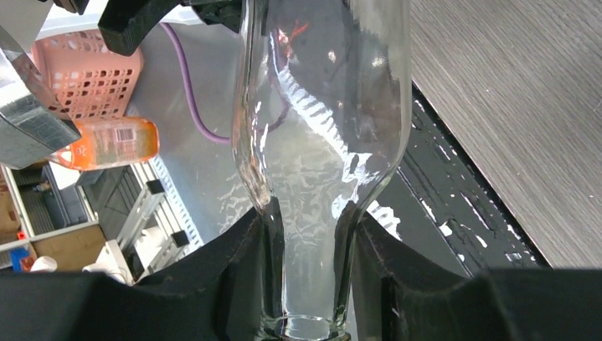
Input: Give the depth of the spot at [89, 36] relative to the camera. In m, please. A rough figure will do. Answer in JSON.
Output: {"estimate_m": 0.59}
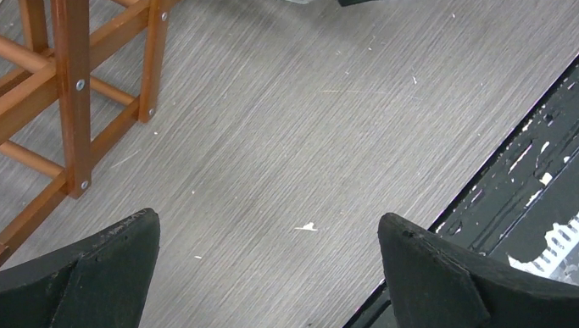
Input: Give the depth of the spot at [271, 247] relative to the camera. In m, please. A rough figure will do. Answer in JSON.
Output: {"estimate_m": 0.39}
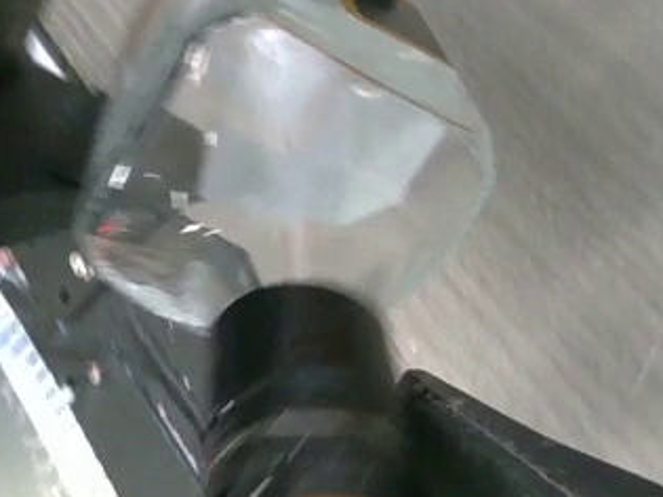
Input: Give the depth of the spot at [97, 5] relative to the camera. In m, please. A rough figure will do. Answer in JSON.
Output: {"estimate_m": 0.46}
